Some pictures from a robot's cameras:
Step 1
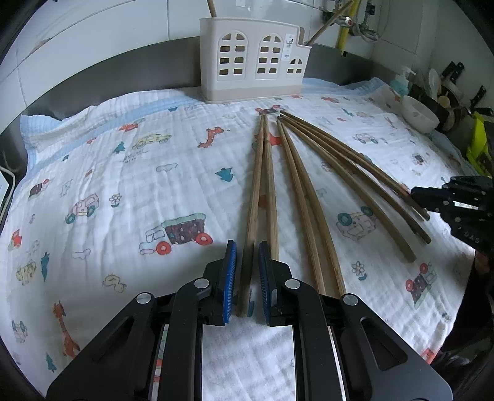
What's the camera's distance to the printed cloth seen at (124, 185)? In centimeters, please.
15.6cm

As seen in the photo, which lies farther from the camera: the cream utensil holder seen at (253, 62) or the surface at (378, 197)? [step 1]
The cream utensil holder seen at (253, 62)

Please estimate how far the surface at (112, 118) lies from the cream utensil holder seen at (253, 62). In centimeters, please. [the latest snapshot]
24.5cm

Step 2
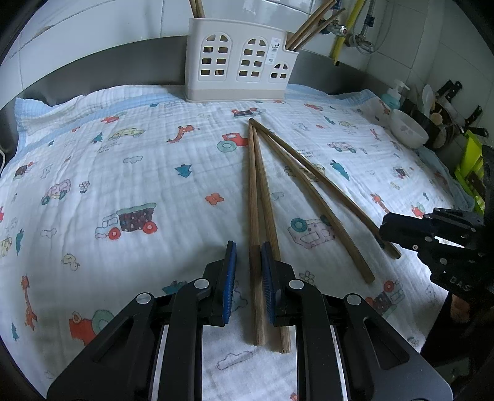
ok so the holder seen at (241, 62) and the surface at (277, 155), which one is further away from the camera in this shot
The holder seen at (241, 62)

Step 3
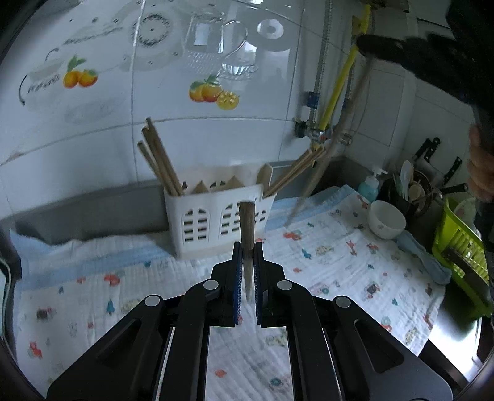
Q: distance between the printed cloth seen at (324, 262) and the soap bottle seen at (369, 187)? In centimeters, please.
30.8cm

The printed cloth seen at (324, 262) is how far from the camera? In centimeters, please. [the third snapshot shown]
35.0cm

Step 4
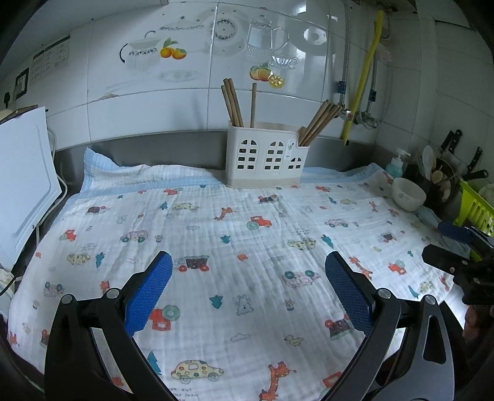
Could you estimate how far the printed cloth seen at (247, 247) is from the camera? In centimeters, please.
28.4cm

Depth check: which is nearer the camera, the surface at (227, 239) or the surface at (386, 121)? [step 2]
The surface at (227, 239)

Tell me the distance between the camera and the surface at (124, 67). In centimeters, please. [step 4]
29.7cm

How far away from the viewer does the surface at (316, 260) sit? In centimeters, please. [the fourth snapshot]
26.8cm

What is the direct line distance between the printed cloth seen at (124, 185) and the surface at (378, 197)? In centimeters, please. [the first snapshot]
25.4cm

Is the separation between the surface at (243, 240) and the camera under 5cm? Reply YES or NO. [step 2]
NO

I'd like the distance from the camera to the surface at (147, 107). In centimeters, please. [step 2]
24.7cm

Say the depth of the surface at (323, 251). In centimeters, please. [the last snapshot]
28.3cm

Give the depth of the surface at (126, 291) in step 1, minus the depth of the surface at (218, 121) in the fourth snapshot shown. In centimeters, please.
-35.4cm

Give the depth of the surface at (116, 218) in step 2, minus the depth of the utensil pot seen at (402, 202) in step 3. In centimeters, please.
-31.7cm

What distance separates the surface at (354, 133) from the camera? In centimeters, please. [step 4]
58.2cm

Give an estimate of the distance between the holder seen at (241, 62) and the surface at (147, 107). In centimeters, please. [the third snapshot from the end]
16.3cm

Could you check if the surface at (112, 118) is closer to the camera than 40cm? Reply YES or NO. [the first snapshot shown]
YES

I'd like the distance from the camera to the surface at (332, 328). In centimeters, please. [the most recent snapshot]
17.3cm

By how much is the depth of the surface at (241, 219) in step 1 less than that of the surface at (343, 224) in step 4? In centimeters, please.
20.9cm

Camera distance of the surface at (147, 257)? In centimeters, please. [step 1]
11.6cm

